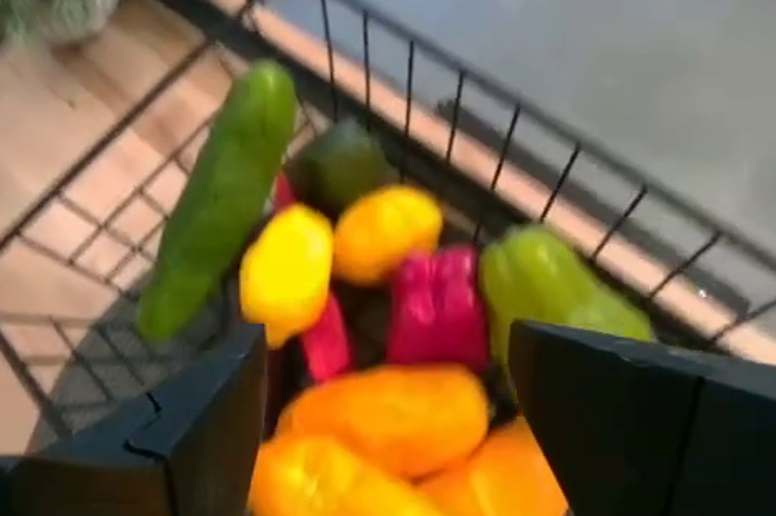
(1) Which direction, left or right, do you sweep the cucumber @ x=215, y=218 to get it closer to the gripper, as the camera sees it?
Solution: right
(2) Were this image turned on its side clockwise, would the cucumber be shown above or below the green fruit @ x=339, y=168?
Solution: above
